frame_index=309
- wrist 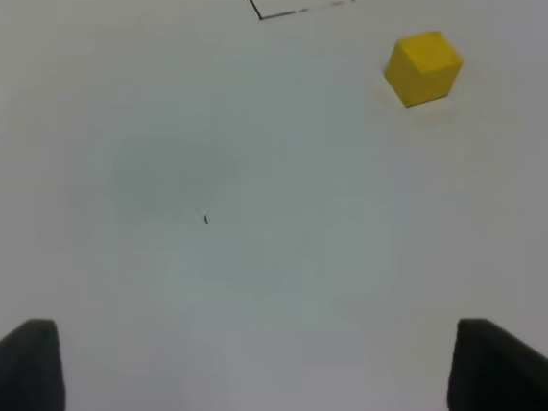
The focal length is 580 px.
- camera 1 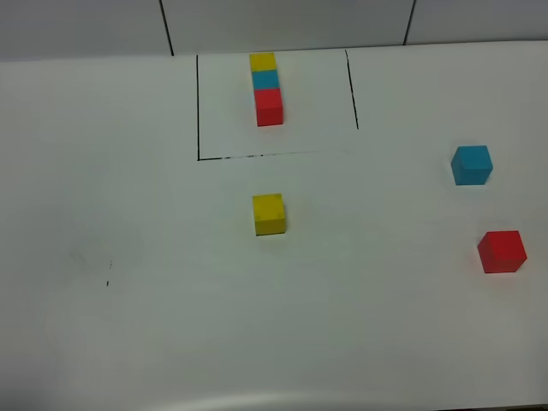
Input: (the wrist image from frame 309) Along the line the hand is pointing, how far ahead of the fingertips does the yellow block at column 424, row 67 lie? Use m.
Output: 0.348 m more.
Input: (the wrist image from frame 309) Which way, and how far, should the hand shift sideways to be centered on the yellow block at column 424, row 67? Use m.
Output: It comes to 0.134 m right.
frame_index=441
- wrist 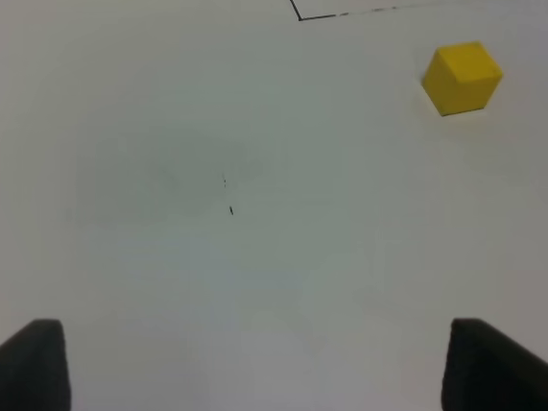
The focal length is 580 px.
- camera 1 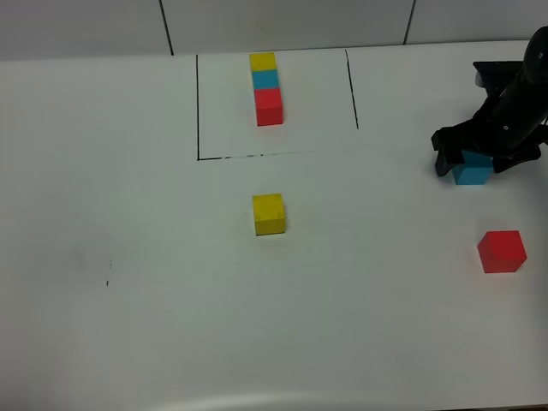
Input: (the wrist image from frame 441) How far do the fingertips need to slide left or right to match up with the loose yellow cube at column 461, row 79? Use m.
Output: Roughly 0.161 m right for the loose yellow cube at column 461, row 79.
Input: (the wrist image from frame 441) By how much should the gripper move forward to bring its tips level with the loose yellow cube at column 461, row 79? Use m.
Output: 0.339 m.
